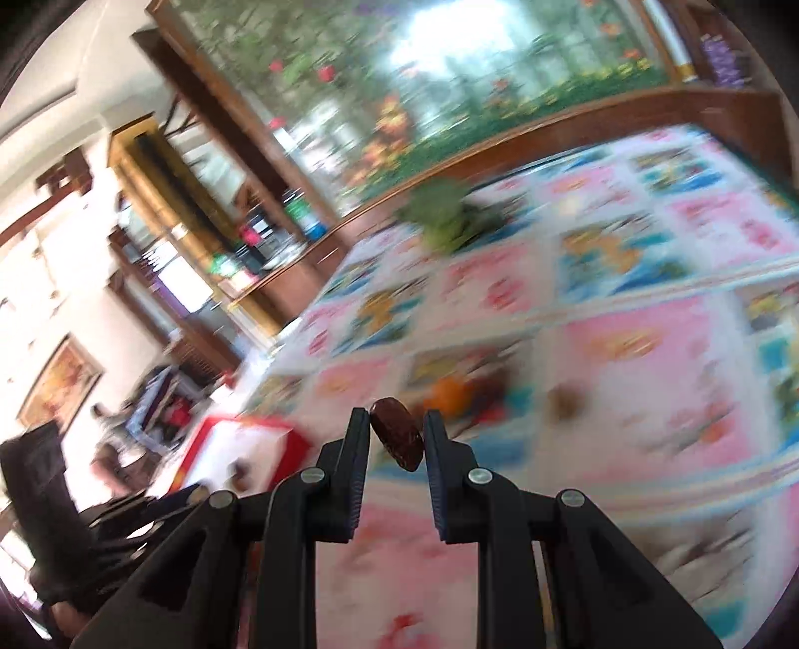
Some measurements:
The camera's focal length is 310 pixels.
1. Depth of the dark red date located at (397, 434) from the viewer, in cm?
Maybe 11.8 cm.
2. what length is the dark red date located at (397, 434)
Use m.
Around 0.031 m long.
